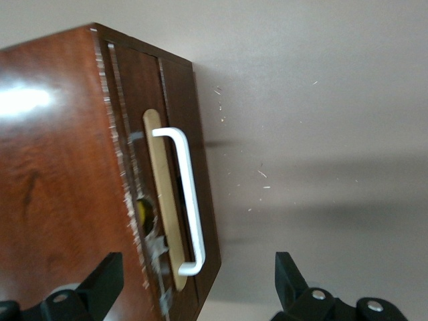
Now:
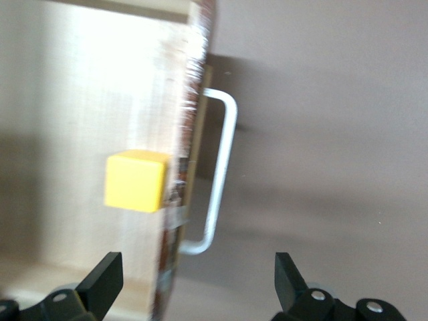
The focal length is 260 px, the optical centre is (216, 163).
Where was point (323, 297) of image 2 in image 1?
on the gripper
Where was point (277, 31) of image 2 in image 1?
[361, 22]
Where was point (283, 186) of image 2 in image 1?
[407, 181]
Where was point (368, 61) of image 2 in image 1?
out of view
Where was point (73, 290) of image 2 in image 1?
on the gripper
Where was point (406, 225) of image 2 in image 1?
out of view
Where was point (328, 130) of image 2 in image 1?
out of view
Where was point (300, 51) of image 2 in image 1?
[393, 34]
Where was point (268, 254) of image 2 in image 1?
[406, 257]
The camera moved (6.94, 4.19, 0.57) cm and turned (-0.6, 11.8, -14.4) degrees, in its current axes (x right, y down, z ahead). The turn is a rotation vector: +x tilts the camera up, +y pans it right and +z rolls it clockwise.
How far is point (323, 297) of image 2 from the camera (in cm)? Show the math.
In image 1: it moves with the camera, so can't triangulate
Depth by eye ~ 10.2 cm
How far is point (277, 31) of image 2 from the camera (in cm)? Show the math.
In image 1: (361, 22)
Lens distortion: small
Corrected for the turn = (361, 22) rotated by (0.6, -11.8, 14.4) degrees = (325, 63)
Disparity in x = 325 - 277 = 48 px
Pixels from centre = 325 - 216 = 109 px
Depth = (focal length * move right - pixels from centre * move ahead) / disparity = (260 * 6.94 - 109 * 0.57) / 48 = (1804.4 - 62.13) / 48 = 1742.27 / 48 = 36.3 cm
